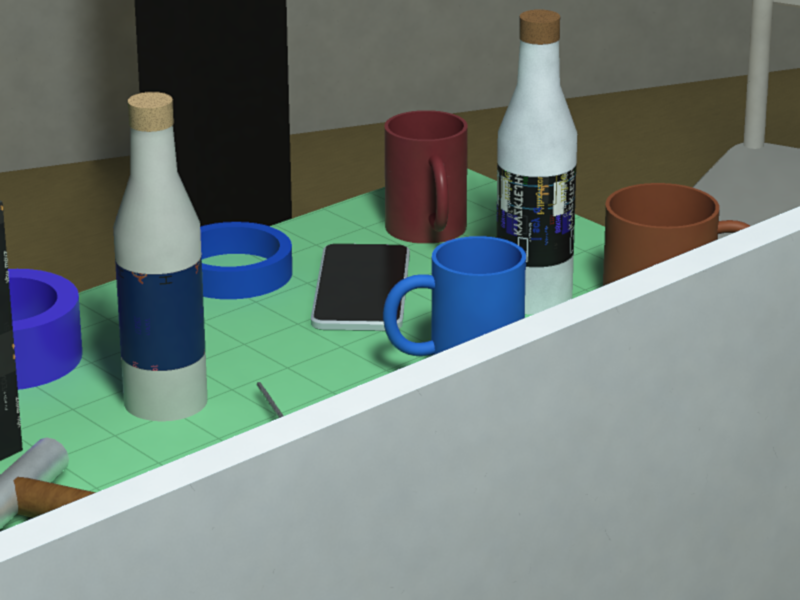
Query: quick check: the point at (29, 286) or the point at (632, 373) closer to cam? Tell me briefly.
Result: Going with the point at (632, 373).
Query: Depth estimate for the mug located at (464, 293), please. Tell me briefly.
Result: I'd estimate 1.73 m.
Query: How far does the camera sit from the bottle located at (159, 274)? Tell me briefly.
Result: Approximately 1.68 m.
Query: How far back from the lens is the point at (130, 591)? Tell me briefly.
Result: 1.04 m or so.
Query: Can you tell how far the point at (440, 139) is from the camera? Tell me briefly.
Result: It's 1.96 m away.
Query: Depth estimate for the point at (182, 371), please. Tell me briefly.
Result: Roughly 1.72 m.
